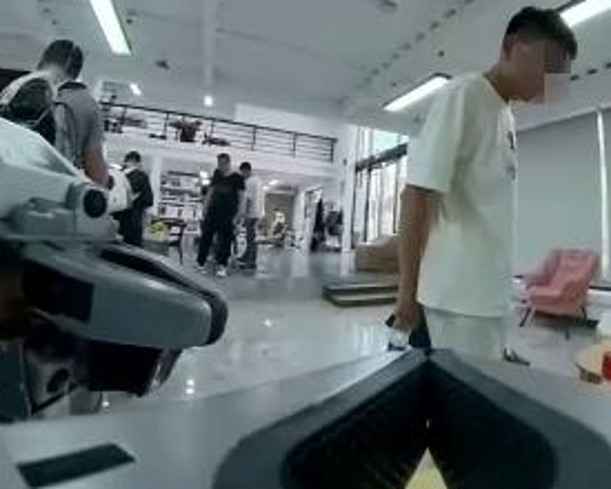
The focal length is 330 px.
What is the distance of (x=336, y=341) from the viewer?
3.304 metres

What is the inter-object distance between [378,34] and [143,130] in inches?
159.21

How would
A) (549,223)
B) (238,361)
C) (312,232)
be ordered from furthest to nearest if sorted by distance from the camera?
(312,232), (549,223), (238,361)

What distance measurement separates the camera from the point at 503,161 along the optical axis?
78.1 centimetres

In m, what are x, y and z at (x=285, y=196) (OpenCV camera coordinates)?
(-0.356, -0.809, 5.968)

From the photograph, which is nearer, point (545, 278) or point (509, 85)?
point (509, 85)

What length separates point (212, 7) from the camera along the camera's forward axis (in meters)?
2.573

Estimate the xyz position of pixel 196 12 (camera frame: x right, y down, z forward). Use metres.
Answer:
(-1.170, -2.113, 2.907)

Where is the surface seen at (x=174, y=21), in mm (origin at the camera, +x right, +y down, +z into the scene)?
(-1457, -2138, 3099)

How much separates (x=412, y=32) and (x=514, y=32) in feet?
8.412

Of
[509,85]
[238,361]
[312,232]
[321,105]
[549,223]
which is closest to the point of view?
[509,85]

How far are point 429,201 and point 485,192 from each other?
0.501 feet

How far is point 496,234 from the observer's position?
80.1 cm

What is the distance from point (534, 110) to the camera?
3.463 metres

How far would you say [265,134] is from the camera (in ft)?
18.129

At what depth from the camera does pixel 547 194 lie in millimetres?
3476

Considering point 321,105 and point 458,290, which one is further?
point 321,105

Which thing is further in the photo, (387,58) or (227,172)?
(227,172)

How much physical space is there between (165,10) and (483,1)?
9.504 ft

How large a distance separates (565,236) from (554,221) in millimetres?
258

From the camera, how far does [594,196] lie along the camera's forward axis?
9.318ft

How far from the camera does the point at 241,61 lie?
3.929 metres

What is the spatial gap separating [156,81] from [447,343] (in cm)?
459.2
